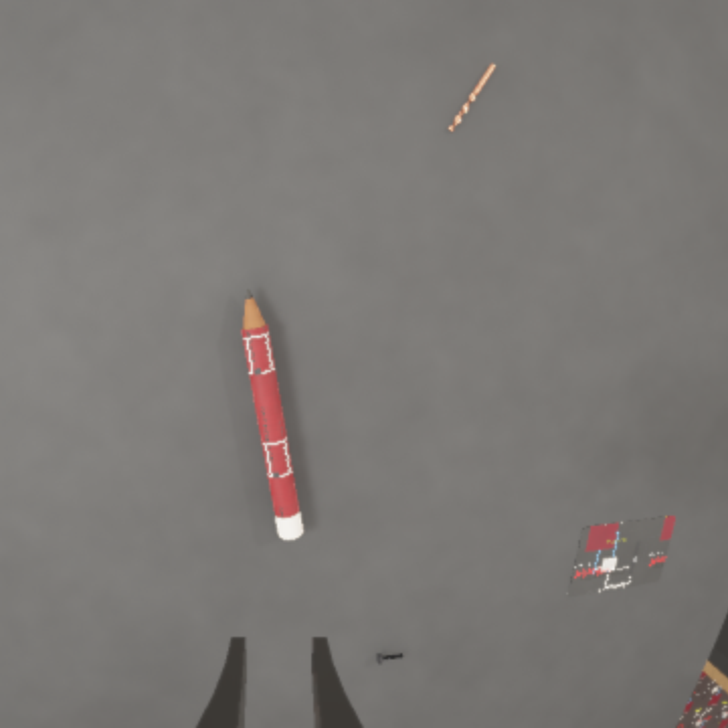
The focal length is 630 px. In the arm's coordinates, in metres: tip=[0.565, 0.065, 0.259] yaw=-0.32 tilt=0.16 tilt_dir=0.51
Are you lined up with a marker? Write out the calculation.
Marker: at (271, 421)
Where the gripper would land: (237, 420)
Gap right in the image ≈ 0.017 m
Gap up in the image ≈ 0.002 m
Image right, in the arm's axes = (cos(yaw), sin(yaw)) = (cos(-0.32), sin(-0.32)) = (0.949, -0.315)
Image up, in the arm's axes = (-sin(yaw), cos(yaw)) = (0.315, 0.949)
Move = gap right × image right + gap up × image up = 0.017 × (0.949, -0.315) + 0.002 × (0.315, 0.949) = (0.017, -0.003) m
New position = tip + move = (0.565, 0.065) + (0.017, -0.003) = (0.582, 0.062) m
Distance to move = √(0.017² + (-0.003)²) = 0.017 m
Lined up (within 0.02 m)? 0.017 < 0.02, so yes
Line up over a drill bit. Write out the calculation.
Drill bit: at (474, 94)
Where the gripper would land: (237, 420)
Gap right in the image ≈ 0.130 m
Gap up in the image ≈ 0.178 m
Image right, in the arm's axes = (cos(yaw), sin(yaw)) = (cos(-0.32), sin(-0.32)) = (0.949, -0.315)
Image up, in the arm's axes = (-sin(yaw), cos(yaw)) = (0.315, 0.949)
Move = gap right × image right + gap up × image up = 0.130 × (0.949, -0.315) + 0.178 × (0.315, 0.949) = (0.179, 0.128) m
New position = tip + move = (0.565, 0.065) + (0.179, 0.128) = (0.744, 0.193) m
Distance to move = √(0.179² + 0.128²) = 0.220 m
Lined up already (within 0.02 m)? 0.220 ≥ 0.02, so no
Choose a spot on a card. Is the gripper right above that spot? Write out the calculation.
Card: at (621, 555)
Where the gripper would land: (237, 420)
Gap right in the image ≈ 0.262 m
Gap up in the image ≈ -0.111 m
Image right, in the arm's axes = (cos(yaw), sin(yaw)) = (cos(-0.32), sin(-0.32)) = (0.949, -0.315)
Image up, in the arm's axes = (-sin(yaw), cos(yaw)) = (0.315, 0.949)
Move = gap right × image right + gap up × image up = 0.262 × (0.949, -0.315) + (-0.111) × (0.315, 0.949) = (0.214, -0.188) m
New position = tip + move = (0.565, 0.065) + (0.214, -0.188) = (0.779, -0.123) m
Distance to move = √(0.214² + (-0.188)²) = 0.285 m
Lined up (within 0.02 m)? 0.285 ≥ 0.02, so no
